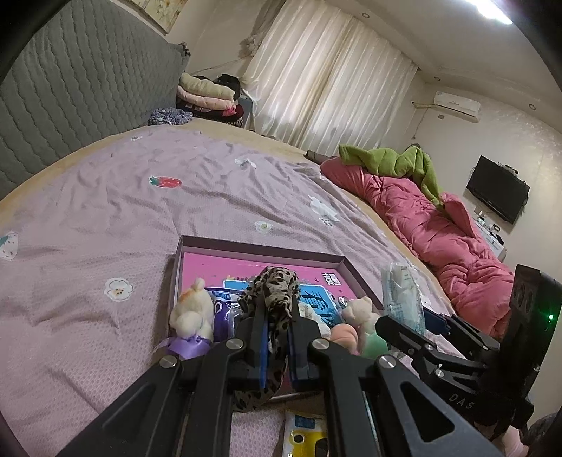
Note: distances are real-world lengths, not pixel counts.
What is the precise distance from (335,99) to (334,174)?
200.9 cm

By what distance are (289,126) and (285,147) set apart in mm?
1307

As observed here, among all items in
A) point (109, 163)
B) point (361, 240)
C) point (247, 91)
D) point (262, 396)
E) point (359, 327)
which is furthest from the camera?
point (247, 91)

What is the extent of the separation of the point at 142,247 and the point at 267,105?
2.622 meters

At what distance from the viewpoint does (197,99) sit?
4.289 ft

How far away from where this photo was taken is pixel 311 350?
0.247 feet

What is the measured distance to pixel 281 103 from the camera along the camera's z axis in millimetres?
2243

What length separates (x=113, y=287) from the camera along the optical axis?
0.625 feet

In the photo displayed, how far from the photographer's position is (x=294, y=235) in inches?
17.34

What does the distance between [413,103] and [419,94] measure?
219 mm

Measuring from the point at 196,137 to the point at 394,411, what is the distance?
3.060ft

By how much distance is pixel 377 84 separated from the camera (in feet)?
7.064

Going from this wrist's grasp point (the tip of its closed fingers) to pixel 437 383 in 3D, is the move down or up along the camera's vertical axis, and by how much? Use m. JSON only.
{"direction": "down", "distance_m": 0.045}

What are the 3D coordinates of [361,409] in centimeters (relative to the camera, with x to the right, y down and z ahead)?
(2.3, 4.6, 4.5)

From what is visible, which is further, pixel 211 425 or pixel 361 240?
pixel 361 240

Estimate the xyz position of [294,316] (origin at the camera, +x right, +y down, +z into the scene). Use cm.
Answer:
(0.7, 3.3, 9.7)

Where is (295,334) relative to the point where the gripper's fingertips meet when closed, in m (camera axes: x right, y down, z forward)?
(0.007, 0.002, -0.046)

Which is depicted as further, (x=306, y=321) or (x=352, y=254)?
(x=352, y=254)

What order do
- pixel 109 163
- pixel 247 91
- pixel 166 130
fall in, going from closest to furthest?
pixel 109 163
pixel 166 130
pixel 247 91

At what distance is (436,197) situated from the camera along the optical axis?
89.1cm

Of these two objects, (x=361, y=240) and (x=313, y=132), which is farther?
(x=313, y=132)

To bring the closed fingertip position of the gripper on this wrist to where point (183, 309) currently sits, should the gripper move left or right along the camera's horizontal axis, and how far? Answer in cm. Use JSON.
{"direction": "left", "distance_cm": 7.9}

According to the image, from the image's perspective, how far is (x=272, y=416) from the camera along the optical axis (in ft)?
0.506

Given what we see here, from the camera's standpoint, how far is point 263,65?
6.158ft

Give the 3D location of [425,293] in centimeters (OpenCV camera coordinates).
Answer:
(39.8, 12.7, 47.9)

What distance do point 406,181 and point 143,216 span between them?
112.3 centimetres

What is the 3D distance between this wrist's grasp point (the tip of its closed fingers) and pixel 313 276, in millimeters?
243
